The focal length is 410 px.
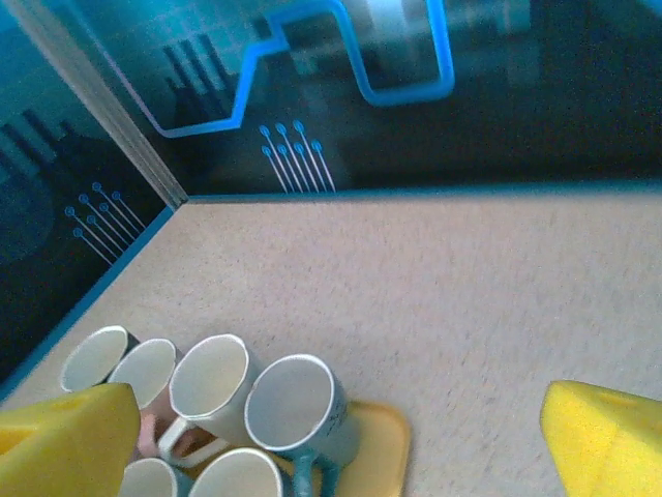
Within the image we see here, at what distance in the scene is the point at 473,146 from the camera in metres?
0.567

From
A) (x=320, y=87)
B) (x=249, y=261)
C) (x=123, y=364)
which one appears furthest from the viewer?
(x=249, y=261)

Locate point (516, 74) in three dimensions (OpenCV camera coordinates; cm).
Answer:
(21.7, -21.0, 47.3)

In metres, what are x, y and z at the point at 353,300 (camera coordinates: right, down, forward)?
(0.027, 0.062, 0.527)

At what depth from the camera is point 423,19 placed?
0.470 meters

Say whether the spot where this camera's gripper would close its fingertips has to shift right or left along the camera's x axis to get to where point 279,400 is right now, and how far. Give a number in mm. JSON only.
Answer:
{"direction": "left", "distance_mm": 49}

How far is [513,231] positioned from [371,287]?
7.60 inches

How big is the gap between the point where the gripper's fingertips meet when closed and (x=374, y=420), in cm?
33.7

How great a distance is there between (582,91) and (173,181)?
2.637 feet

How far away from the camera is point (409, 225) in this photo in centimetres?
58.9

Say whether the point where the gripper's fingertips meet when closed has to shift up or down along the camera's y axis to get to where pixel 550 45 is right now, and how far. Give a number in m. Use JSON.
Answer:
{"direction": "up", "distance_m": 0.261}

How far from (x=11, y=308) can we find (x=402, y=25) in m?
0.772

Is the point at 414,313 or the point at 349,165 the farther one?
the point at 349,165

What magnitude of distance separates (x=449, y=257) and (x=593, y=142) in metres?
0.224

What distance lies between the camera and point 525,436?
347mm

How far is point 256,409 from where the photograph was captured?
13.66 inches

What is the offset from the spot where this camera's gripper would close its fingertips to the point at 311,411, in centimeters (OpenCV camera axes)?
(-2.1, 11.5, 28.7)

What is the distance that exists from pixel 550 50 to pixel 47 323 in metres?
0.904

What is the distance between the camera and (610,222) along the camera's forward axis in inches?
18.42

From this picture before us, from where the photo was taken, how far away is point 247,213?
778 mm

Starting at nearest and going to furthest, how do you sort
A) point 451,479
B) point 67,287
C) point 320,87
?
point 451,479 → point 320,87 → point 67,287

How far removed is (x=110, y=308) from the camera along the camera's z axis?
2.365 feet

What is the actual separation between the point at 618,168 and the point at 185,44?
647 millimetres

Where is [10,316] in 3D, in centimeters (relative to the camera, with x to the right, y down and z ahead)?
(-56.0, 11.1, 69.7)

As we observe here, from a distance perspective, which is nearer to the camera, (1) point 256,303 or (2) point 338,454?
(2) point 338,454

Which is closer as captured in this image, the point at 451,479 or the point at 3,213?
the point at 451,479

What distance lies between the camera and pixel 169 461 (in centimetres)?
34.8
